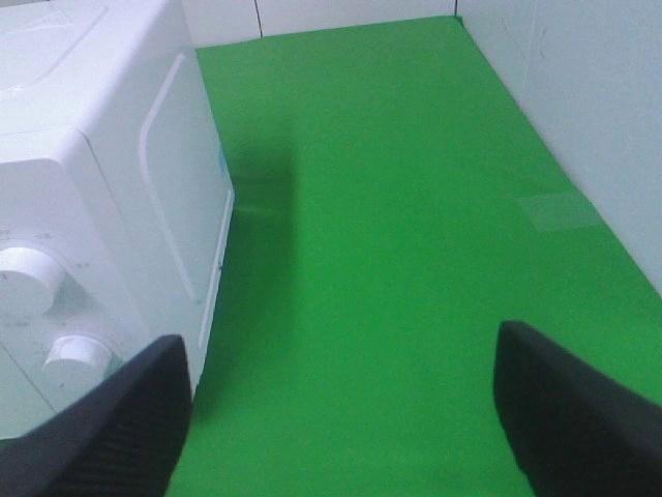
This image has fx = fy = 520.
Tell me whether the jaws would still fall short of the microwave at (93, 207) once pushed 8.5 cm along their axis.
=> yep
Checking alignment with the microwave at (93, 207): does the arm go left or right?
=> Left, as far as I can tell.
